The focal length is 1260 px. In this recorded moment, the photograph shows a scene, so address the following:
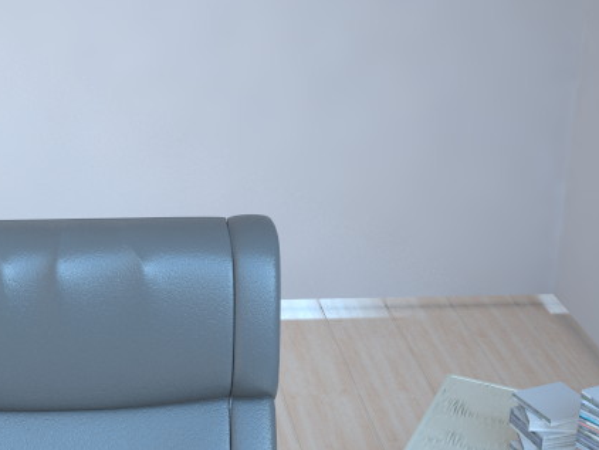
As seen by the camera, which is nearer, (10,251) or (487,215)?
(10,251)

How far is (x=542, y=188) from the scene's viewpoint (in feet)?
15.7

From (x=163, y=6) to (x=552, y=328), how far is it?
6.04 ft

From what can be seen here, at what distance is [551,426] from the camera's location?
2.76 meters

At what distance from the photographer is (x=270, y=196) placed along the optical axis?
4619 millimetres

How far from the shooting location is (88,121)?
4.40 meters

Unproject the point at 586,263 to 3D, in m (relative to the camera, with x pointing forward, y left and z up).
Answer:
(4.63, -1.01, -0.13)

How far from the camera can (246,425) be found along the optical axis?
2130 millimetres

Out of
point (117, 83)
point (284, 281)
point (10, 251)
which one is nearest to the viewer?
point (10, 251)

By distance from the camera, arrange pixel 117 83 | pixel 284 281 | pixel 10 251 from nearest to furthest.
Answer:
pixel 10 251 < pixel 117 83 < pixel 284 281

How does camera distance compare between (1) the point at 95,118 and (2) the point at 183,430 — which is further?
(1) the point at 95,118

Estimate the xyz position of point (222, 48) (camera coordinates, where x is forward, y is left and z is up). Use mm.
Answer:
(4387, 270, 616)

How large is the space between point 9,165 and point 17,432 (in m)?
2.45

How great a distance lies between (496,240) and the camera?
15.9 feet

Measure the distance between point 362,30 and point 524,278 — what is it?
3.85 ft

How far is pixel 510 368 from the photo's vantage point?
446cm

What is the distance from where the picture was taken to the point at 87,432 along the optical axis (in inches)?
83.0

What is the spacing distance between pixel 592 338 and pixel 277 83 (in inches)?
55.9

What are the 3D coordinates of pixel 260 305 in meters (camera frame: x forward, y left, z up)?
(2.09, 0.07, -0.13)

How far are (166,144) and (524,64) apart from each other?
131cm

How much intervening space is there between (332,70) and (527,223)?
964 mm

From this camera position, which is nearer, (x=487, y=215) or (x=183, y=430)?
(x=183, y=430)

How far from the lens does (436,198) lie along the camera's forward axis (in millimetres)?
4731
